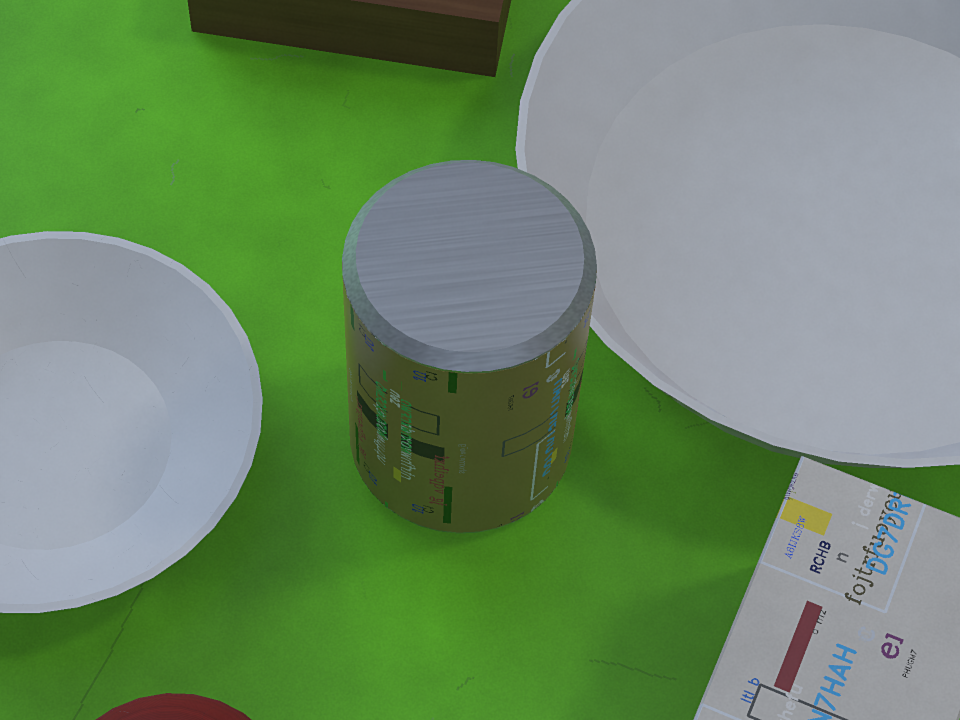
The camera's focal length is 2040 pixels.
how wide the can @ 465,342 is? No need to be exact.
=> I'd say 7cm.
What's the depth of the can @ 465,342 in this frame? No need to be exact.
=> Approximately 57cm.
